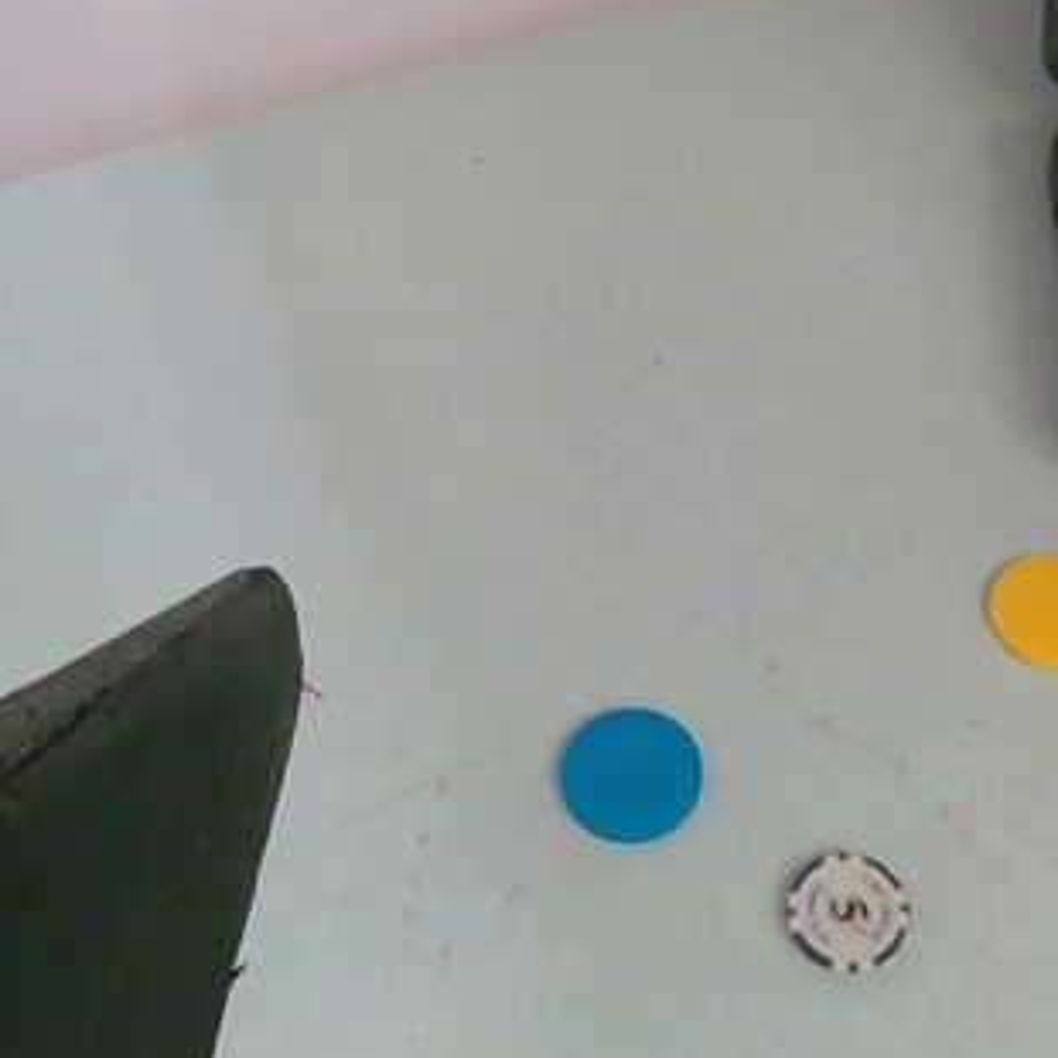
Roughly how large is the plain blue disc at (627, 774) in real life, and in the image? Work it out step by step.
True size ≈ 4.9 cm
Edge pixels: (561, 774), (701, 774)
Apparent size = 701 - 561 = 140 px
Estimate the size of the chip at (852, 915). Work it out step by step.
True size ≈ 3.9 cm
Edge pixels: (804, 867), (891, 954)
Apparent size = √((891 - 804)² + (954 - 867)²) = 123 px
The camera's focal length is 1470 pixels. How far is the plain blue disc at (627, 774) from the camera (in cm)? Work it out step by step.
Depth = focal length × true size / apparent size = 1470 × 4.9 / 140 = 51.5 cm
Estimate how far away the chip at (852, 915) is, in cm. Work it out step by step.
Depth = focal length × true size / apparent size = 1470 × 3.9 / 123 = 46.6 cm
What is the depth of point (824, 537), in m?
0.586
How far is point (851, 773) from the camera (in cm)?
52.1
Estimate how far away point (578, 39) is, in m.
0.788
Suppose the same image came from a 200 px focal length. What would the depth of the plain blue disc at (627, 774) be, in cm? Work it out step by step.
Depth = focal length × true size / apparent size = 200 × 4.9 / 140 = 7.0 cm
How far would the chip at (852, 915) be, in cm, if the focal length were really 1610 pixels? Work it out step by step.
Depth = focal length × true size / apparent size = 1610 × 3.9 / 123 = 51.0 cm
